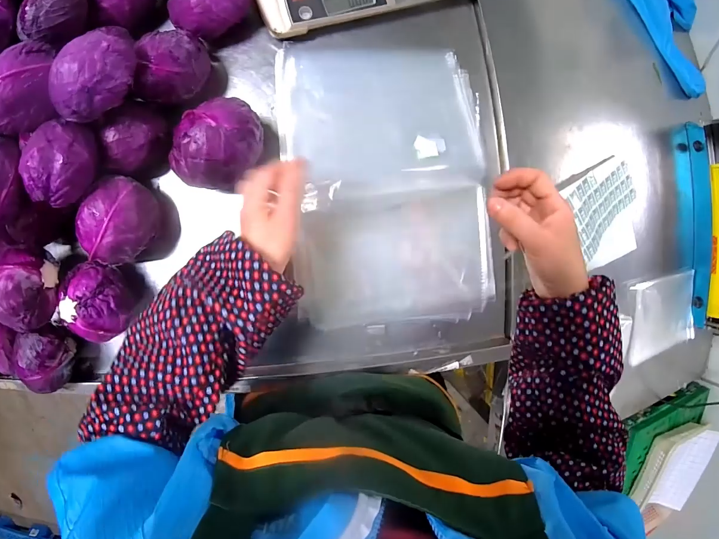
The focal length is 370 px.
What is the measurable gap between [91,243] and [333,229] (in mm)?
310

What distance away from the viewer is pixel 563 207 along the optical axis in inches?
10.84

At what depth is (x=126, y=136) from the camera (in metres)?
0.350

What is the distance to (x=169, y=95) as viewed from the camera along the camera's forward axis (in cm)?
36.8

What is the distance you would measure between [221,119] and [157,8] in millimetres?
294

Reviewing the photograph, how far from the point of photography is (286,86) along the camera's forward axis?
0.447 metres

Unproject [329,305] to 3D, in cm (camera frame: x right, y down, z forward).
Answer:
(-4.0, 4.9, 49.3)

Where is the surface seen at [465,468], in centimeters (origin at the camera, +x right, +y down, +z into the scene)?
(8.0, 14.6, 23.5)

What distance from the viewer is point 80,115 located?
0.284 meters

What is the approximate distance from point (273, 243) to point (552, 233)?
24.2 cm

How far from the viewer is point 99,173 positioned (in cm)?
36.0

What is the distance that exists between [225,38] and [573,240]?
1.700ft

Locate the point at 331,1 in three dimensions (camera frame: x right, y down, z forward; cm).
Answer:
(-3.3, -37.1, 40.6)

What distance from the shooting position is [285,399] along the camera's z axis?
40.4cm

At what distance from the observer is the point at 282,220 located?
0.332 meters

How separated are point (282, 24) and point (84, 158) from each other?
30.4 cm

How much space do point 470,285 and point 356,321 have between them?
17.3 cm

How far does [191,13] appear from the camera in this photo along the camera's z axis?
35.0 centimetres
